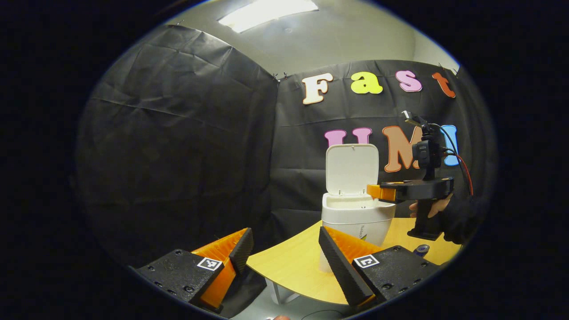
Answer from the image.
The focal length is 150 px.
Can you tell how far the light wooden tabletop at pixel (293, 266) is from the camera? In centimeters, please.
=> Looks like 33.6 cm.
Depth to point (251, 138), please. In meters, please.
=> Its depth is about 0.885 m.
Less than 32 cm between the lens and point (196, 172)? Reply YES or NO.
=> NO
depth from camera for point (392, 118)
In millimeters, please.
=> Estimated at 634 mm.
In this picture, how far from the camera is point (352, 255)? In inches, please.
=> 2.9 in or so.
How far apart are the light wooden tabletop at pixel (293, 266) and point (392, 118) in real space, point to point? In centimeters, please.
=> Close to 97.8 cm.
